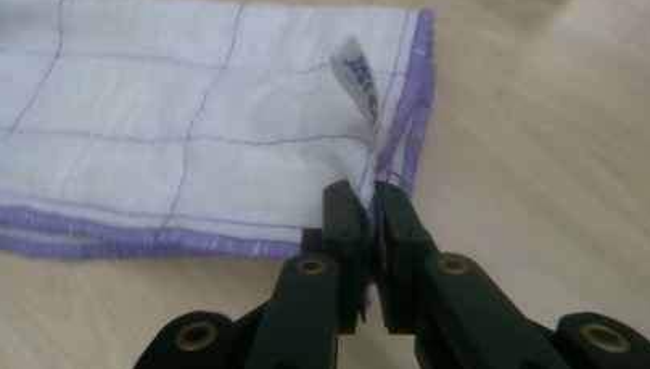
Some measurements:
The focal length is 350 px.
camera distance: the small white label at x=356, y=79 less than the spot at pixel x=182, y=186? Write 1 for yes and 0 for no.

1

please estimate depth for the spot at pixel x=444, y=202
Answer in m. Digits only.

0.140

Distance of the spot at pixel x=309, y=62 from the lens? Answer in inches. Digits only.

6.8

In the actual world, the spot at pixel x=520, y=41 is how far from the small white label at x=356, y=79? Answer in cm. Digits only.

10.0

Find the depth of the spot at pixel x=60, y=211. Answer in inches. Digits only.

5.9

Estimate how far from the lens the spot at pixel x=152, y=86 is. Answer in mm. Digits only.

178

